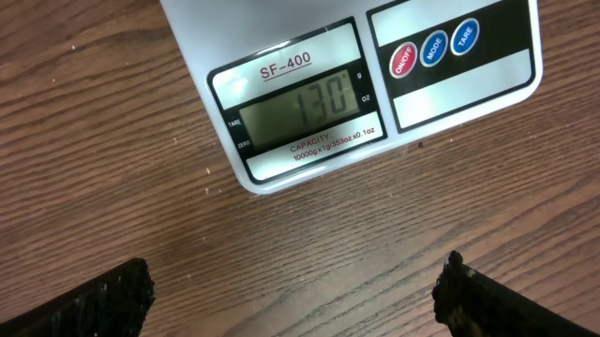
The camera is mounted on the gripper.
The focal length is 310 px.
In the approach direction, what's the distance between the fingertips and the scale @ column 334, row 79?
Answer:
68 millimetres
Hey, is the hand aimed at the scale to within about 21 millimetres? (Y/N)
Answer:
N
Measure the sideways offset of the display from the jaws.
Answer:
4 millimetres left
